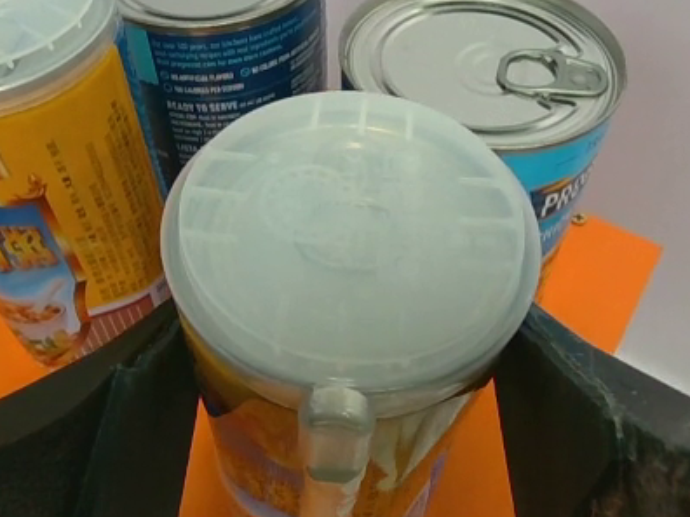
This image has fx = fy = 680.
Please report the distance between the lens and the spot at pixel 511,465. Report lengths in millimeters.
127mm
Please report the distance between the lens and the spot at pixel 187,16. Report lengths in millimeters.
206mm
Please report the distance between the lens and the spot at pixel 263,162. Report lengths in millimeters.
117mm
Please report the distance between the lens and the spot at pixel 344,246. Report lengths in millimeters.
108mm
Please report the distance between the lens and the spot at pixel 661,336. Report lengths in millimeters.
597mm
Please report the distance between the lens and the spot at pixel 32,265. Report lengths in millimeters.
187mm
